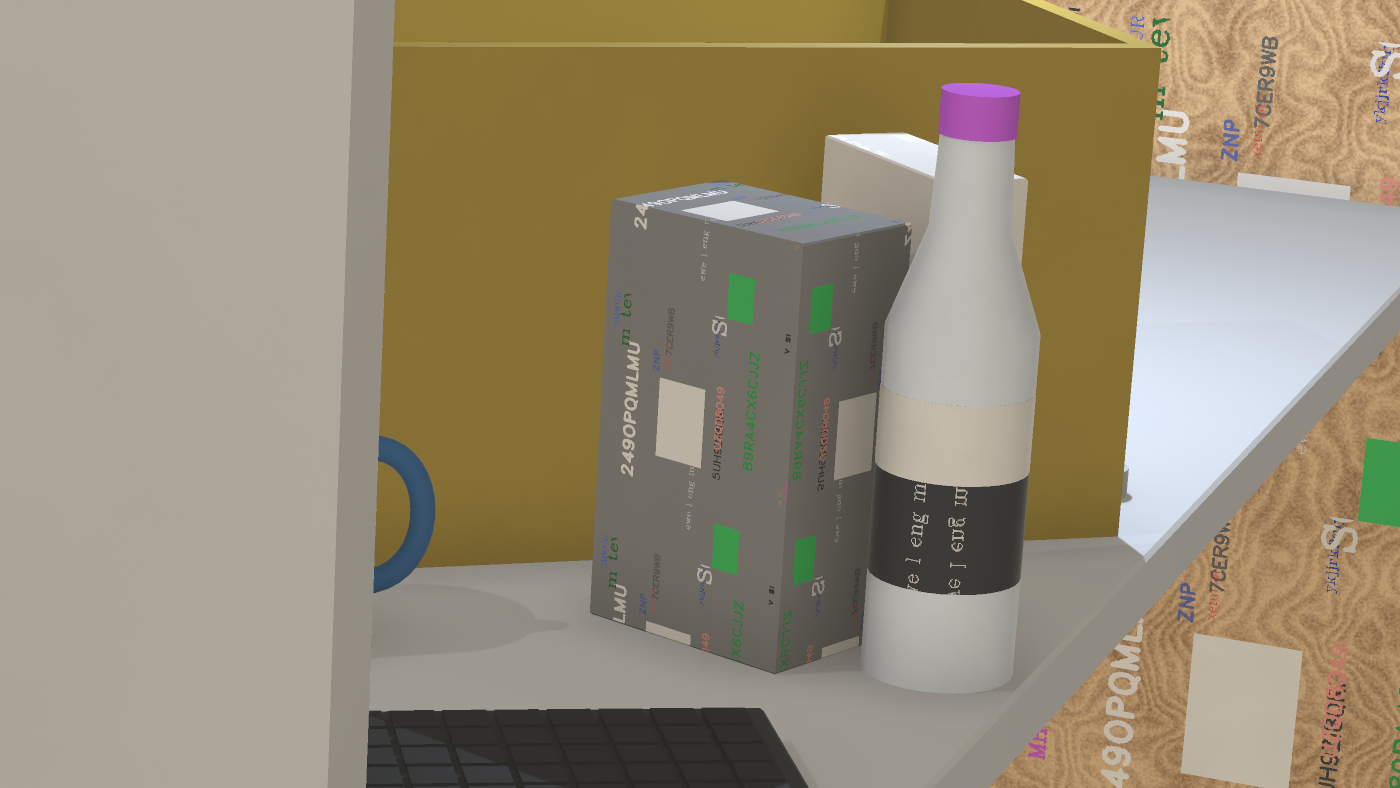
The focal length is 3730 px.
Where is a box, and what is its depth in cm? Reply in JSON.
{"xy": [741, 419], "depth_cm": 144.0}
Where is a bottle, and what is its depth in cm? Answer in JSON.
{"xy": [955, 422], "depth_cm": 141.3}
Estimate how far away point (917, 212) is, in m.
1.47
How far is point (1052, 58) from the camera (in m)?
1.59
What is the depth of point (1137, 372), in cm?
195.5
